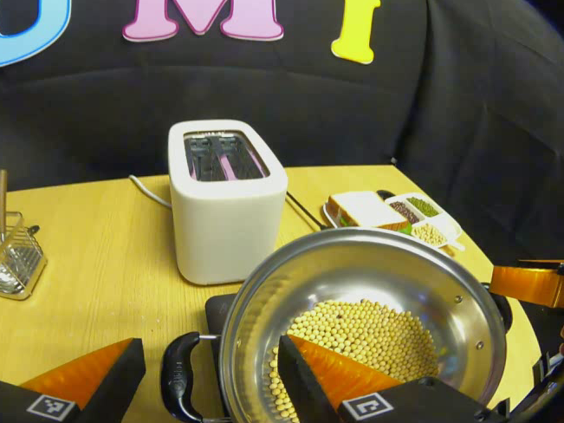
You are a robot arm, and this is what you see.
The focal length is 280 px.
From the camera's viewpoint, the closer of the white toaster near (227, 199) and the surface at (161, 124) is the white toaster near (227, 199).
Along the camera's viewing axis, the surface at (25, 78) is 324mm out.
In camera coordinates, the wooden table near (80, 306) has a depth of 266mm.
